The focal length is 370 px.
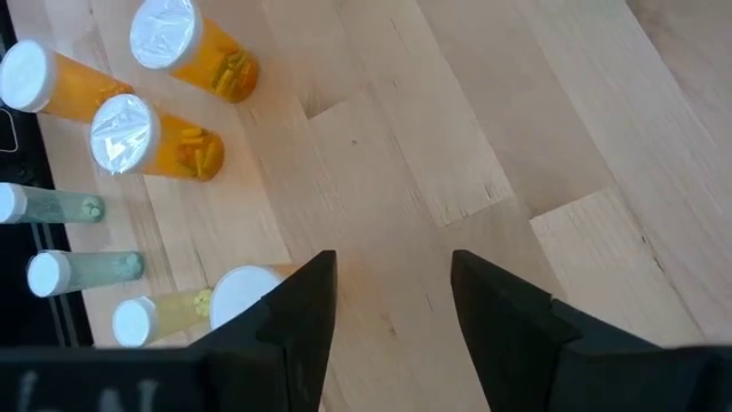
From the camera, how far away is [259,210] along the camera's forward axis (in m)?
0.251

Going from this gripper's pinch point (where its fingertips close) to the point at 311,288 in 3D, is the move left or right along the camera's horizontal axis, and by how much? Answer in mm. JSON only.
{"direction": "left", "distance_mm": 22}

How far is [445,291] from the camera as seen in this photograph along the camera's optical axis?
8.34 inches

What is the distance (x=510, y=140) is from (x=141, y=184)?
0.871 feet

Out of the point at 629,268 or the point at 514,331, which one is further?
the point at 629,268

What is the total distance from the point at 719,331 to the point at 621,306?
4.1 centimetres

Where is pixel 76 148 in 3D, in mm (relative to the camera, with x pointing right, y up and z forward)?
(-242, 50, 307)

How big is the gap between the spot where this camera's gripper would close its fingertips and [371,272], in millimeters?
118

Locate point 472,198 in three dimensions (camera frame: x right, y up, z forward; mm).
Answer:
(61, 5, 211)

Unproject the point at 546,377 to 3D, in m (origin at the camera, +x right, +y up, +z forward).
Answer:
(0.031, -0.029, 0.062)

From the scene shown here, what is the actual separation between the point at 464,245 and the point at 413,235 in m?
0.030

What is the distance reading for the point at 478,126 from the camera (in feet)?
0.696

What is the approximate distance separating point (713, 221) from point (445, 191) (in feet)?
0.421

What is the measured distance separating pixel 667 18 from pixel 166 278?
346mm

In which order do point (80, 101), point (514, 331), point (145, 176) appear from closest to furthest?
point (514, 331)
point (80, 101)
point (145, 176)

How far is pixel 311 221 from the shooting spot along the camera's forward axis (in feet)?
0.784

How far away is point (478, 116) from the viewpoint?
21.3 cm

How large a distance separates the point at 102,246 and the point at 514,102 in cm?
31.7

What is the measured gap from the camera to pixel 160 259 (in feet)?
0.896

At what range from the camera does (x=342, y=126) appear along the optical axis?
0.777ft

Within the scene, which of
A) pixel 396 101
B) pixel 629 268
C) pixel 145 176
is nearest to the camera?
pixel 629 268

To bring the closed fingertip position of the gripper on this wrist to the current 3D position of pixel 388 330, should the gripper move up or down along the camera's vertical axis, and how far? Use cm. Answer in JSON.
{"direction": "down", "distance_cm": 5.4}

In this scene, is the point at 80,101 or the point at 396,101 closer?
the point at 396,101

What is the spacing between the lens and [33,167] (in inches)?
12.31

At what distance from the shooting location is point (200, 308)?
24.0cm

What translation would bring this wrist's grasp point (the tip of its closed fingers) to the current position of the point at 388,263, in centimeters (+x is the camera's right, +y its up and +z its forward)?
(0.4, -1.5, 11.4)
